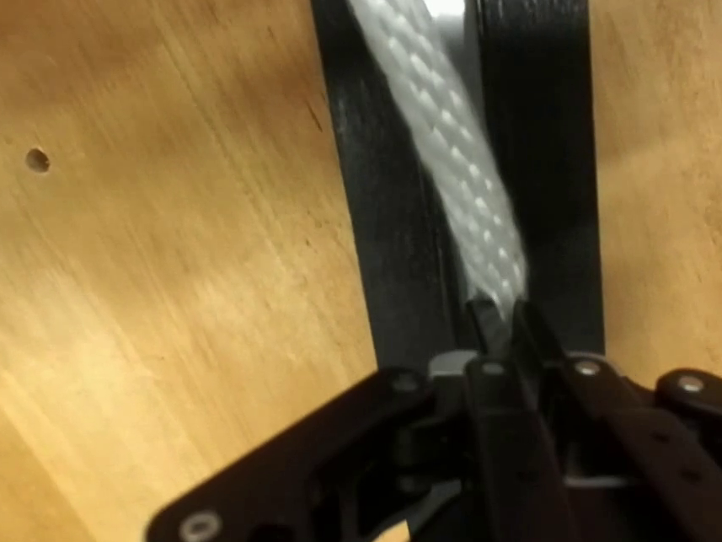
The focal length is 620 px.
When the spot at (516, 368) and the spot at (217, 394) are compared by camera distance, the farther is the spot at (217, 394).
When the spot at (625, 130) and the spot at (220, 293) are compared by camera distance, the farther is the spot at (220, 293).
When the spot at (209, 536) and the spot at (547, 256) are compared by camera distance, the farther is the spot at (547, 256).
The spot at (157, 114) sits 231 millimetres from the camera.
